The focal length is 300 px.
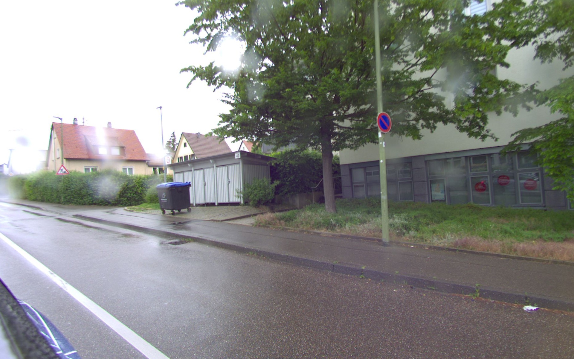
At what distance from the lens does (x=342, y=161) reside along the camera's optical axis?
1344 centimetres

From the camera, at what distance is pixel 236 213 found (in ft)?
37.4

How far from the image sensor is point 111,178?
21.2 m

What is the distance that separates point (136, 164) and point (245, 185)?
3698cm

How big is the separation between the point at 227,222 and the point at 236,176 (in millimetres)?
3276

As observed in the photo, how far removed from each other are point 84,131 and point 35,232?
38817 mm

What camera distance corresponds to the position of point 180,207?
12.4 metres

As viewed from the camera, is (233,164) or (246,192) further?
(233,164)

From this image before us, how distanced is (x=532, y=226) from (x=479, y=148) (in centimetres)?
436

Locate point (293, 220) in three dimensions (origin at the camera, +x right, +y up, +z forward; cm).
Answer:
(31, -119, 867)

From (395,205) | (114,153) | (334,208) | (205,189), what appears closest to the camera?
(334,208)

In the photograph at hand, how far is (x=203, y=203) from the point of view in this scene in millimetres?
14304

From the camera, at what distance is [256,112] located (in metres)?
8.58

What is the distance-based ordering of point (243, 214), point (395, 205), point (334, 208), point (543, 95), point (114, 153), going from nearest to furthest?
1. point (543, 95)
2. point (334, 208)
3. point (395, 205)
4. point (243, 214)
5. point (114, 153)

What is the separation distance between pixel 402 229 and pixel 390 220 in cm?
71

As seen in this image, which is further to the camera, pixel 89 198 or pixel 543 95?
pixel 89 198

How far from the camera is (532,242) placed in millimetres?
5315

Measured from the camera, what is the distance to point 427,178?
11.3m

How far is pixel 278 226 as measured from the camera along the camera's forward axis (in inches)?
329

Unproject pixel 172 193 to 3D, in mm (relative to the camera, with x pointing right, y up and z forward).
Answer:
(-4482, -584, 12136)

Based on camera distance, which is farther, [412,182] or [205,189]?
[205,189]

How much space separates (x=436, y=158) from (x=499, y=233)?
18.3 feet

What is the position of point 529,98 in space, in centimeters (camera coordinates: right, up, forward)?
(550, 174, 666)
